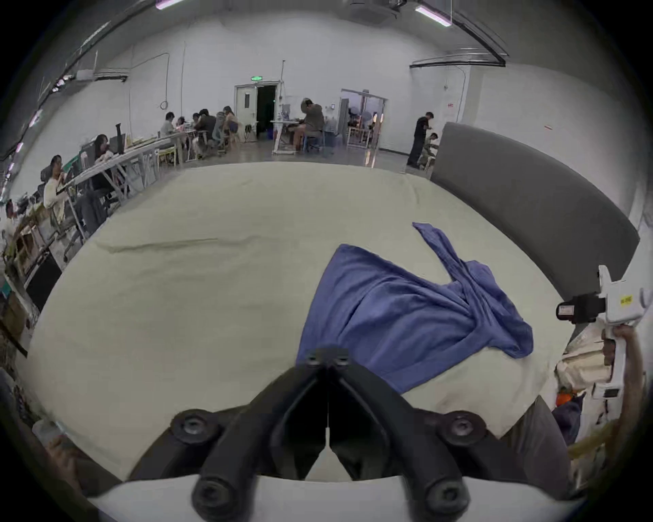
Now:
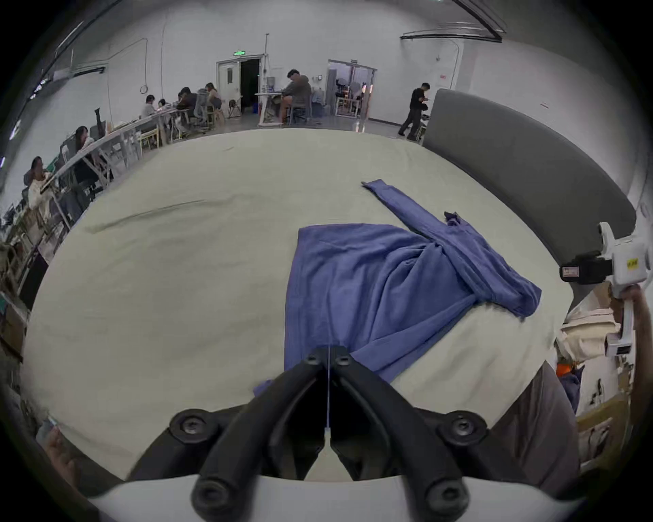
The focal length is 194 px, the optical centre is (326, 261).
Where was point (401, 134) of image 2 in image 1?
[409, 164]
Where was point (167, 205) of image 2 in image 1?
[188, 237]
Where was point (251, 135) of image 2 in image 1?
[268, 168]
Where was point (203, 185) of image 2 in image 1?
[222, 219]
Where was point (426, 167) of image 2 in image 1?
[434, 204]
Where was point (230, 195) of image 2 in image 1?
[249, 234]
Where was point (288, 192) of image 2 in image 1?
[304, 234]
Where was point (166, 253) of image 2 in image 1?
[189, 286]
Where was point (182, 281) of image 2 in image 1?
[206, 316]
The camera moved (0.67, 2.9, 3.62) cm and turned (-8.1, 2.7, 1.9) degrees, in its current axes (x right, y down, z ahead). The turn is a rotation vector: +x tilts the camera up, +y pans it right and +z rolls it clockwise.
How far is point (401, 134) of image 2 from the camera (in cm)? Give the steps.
Match in image 1: (409, 164)
Lens distortion: too large to triangulate
Depth by eye ≈ 451.5 cm
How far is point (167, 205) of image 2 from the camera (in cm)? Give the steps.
Match in image 1: (188, 237)
Lens distortion: too large to triangulate
Depth by eye ≈ 36.4 cm
